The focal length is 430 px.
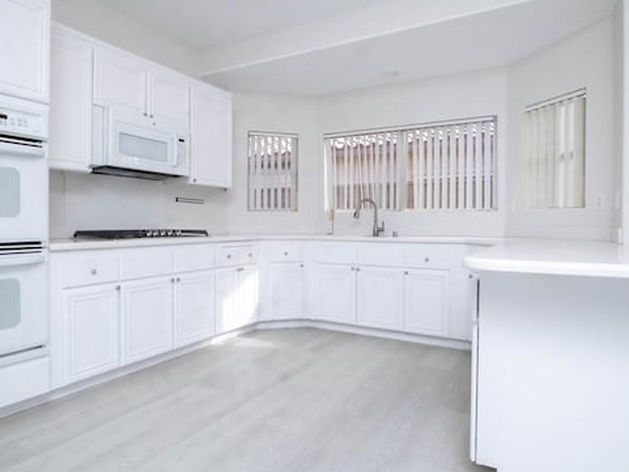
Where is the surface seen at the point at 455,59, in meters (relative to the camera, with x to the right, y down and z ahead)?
(1.19, -1.50, 3.69)

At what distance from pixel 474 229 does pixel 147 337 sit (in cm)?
296

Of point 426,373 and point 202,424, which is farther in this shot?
point 426,373

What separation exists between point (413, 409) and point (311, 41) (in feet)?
9.31

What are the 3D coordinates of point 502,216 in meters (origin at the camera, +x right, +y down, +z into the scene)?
(1.66, -0.18, 3.93)

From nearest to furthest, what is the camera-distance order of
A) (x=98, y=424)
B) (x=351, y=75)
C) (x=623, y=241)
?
(x=98, y=424) → (x=623, y=241) → (x=351, y=75)

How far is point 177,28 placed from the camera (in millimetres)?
3615

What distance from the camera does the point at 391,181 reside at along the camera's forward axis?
443 cm

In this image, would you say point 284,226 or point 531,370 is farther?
point 284,226

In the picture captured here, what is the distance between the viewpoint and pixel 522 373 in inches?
62.7

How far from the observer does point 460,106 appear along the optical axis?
4048 mm

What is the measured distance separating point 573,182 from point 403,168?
1.52 m

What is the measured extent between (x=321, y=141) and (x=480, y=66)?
1711mm

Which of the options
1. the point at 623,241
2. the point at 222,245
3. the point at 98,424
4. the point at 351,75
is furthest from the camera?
the point at 351,75

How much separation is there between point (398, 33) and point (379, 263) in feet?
5.96

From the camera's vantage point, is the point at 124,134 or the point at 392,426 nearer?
the point at 392,426

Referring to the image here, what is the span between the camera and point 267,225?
4574mm

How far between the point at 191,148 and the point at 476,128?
258 centimetres

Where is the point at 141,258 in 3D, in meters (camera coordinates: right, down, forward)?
(-1.12, 0.14, 2.70)

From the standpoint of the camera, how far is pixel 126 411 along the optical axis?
218 cm

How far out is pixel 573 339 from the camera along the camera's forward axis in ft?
5.07

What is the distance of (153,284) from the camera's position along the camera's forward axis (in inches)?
110

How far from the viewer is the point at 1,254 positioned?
1975 mm
